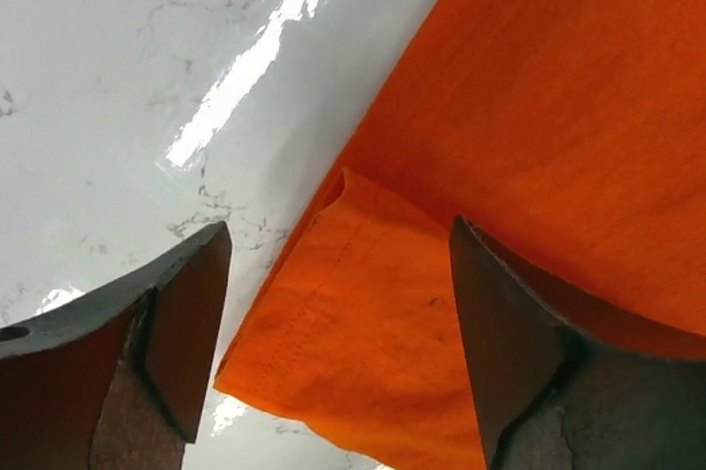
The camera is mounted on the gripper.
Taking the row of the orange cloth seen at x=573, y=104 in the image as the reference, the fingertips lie below it.
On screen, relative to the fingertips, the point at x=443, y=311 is lower.
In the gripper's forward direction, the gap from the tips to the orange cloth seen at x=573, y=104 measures 0.03 m.
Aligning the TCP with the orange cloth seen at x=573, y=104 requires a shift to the right.
